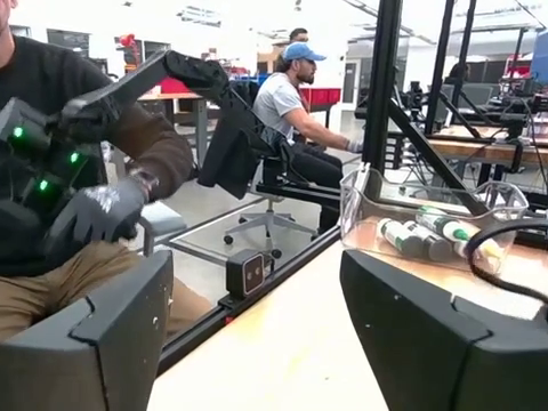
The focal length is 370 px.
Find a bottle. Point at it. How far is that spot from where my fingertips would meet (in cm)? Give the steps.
Where the fingertips would meet: at (262, 266), depth ≈ 10.9 cm
Bottle: at (407, 243), depth ≈ 57.1 cm
Forward = object depth − fingertip depth = 57.1 − 10.9 = 46.2 cm
Right of the fingertips ≈ 26.9 cm
Down from the fingertips ≈ 4.4 cm
Total distance = √(forward² + right² + down²) = √(46.2² + 26.9² + 4.4²) = 53.6 cm
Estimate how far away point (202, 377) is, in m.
0.337
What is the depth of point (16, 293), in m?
0.664
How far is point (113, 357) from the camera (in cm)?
6.5
